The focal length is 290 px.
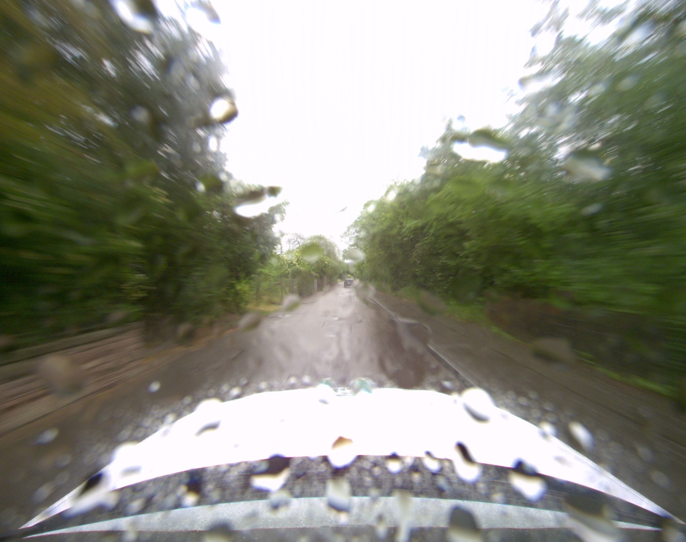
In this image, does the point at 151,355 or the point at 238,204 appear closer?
the point at 151,355

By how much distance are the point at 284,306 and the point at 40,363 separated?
40.7ft

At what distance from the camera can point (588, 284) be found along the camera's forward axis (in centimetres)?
432

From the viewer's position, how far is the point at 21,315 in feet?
10.1

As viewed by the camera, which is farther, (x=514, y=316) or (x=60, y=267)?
(x=514, y=316)

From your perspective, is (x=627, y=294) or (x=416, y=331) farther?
(x=416, y=331)

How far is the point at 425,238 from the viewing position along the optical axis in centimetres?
1115

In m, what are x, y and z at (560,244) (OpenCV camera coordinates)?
(4.13, -0.49, 5.63)

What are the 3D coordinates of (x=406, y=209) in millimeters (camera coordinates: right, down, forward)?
(2533, -2443, 11851)

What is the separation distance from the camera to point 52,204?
9.61 ft

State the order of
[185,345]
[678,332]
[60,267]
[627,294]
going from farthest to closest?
1. [185,345]
2. [627,294]
3. [60,267]
4. [678,332]

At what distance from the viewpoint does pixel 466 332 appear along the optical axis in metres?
6.93

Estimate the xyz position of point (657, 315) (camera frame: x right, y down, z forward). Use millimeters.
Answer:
(3454, 483, 3242)

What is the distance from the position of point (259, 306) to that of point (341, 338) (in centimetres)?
775

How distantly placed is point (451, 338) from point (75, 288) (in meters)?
6.35

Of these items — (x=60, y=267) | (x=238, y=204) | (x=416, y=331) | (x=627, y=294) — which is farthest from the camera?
(x=238, y=204)

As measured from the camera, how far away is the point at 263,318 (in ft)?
37.3

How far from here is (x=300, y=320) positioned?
10.5 m

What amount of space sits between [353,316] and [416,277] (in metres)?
5.69

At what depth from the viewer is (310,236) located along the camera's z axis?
176 feet

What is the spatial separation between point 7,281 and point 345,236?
3145 centimetres

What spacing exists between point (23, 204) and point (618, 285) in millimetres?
6328

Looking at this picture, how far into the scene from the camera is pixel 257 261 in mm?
12382
